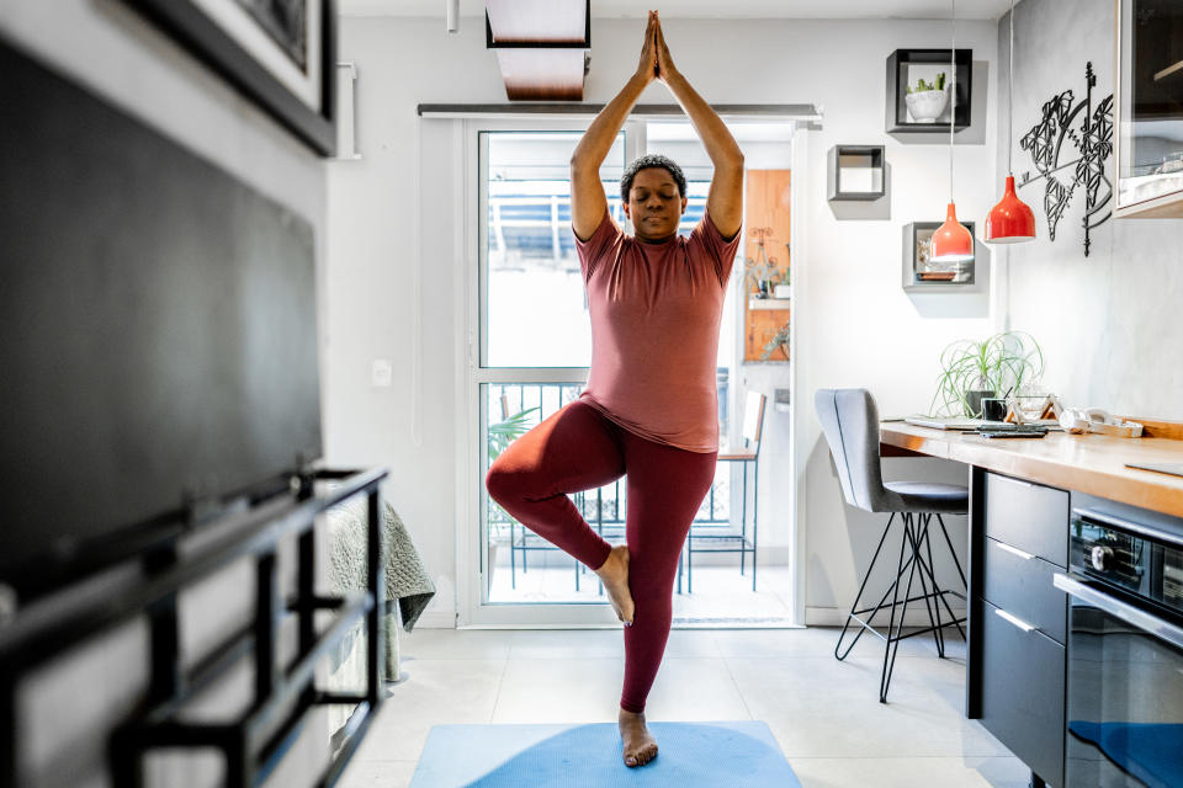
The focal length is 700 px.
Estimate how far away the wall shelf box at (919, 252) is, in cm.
300.4
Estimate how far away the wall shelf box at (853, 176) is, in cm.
299.8
